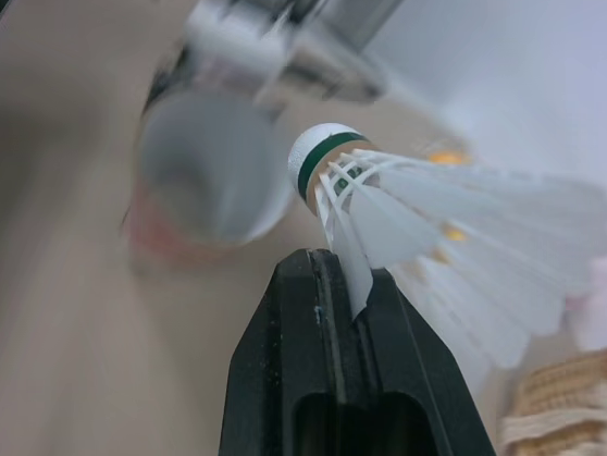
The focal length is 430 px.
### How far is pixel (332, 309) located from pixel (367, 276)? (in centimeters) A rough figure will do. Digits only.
1

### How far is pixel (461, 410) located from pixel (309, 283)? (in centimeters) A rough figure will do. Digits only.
3

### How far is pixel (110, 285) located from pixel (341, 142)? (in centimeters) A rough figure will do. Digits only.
20

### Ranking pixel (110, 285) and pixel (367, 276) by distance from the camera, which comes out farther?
pixel (110, 285)

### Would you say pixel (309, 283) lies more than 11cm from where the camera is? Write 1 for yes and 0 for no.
0

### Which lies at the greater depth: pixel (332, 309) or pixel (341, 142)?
pixel (341, 142)

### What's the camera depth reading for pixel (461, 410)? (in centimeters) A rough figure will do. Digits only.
6

